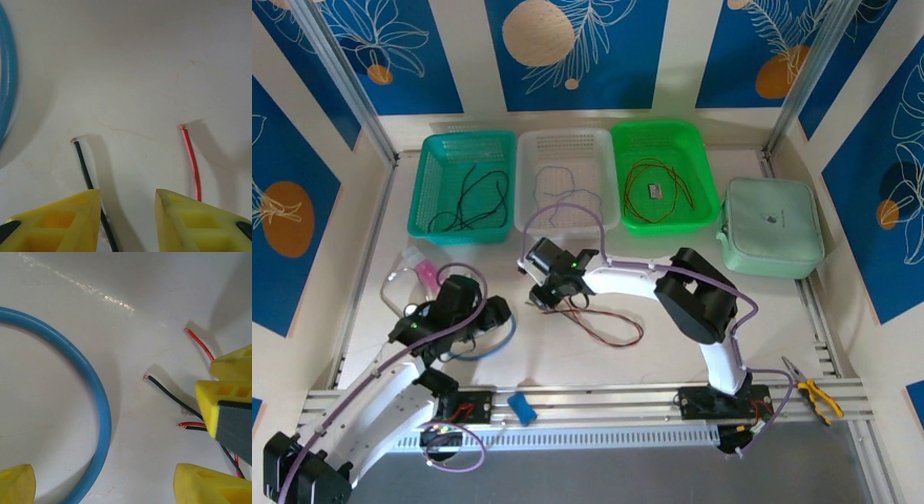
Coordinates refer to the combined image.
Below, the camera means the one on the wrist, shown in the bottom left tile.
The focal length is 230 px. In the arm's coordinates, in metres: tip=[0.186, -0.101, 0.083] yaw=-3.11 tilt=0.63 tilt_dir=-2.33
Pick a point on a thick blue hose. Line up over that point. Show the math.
Thick blue hose: at (100, 402)
Where the gripper would land: (58, 441)
Error right in the picture ≈ 0.030 m
Error up in the picture ≈ 0.025 m
Picture right, in the arm's axes = (cos(yaw), sin(yaw)) = (cos(-3.11), sin(-3.11)) = (-1.000, -0.032)
Picture up, in the arm's axes = (-sin(yaw), cos(yaw)) = (0.032, -1.000)
Move = error right × picture right + error up × picture up = 0.030 × (-1.000, -0.032) + 0.025 × (0.032, -1.000) = (-0.029, -0.026) m
New position = tip + move = (0.186, -0.101) + (-0.029, -0.026) = (0.157, -0.127) m
Distance to move = √((-0.029)² + (-0.026)²) = 0.039 m
Lined up before the move (within 0.02 m)? 0.039 ≥ 0.02, so no
